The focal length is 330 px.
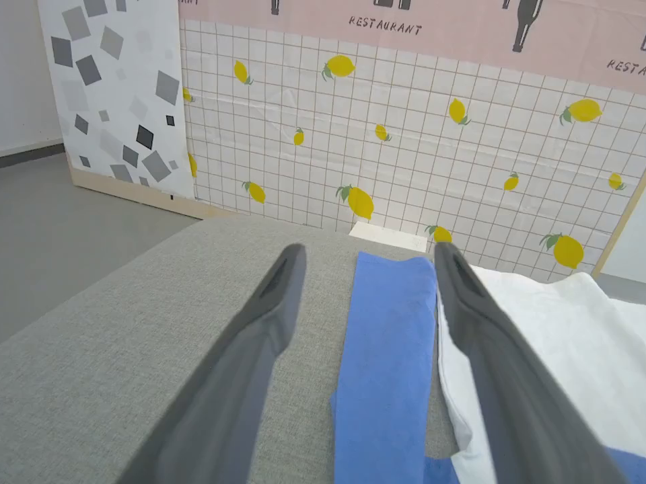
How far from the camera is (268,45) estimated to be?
0.87m

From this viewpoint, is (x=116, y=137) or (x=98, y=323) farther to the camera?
(x=116, y=137)

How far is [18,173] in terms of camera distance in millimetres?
1488

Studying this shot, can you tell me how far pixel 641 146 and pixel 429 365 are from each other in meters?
0.84

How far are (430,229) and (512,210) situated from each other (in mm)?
228

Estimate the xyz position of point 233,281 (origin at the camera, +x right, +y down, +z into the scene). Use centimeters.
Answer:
(-9.3, 4.1, 35.8)

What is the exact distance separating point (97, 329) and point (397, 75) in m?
0.80

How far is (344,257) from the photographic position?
0.42m

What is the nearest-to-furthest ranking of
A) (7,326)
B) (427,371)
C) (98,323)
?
(427,371) < (98,323) < (7,326)

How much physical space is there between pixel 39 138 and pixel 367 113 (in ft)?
5.18

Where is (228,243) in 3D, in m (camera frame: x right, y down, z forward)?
(-0.121, 0.001, 0.439)

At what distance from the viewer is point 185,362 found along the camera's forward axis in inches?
10.42

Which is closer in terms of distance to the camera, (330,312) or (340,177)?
(330,312)

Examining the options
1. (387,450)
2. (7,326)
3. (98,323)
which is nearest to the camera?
(387,450)

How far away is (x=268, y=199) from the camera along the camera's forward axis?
1100 millimetres

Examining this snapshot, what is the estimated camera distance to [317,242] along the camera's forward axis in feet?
1.50

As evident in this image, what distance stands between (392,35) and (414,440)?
842mm

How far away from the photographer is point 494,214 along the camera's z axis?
34.07 inches

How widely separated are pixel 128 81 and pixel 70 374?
1.09 meters

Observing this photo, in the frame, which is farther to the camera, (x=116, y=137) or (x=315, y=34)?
(x=116, y=137)

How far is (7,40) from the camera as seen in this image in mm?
1303

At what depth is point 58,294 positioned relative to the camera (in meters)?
0.89

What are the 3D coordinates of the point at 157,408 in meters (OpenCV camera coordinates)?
(-0.109, 0.111, 0.231)
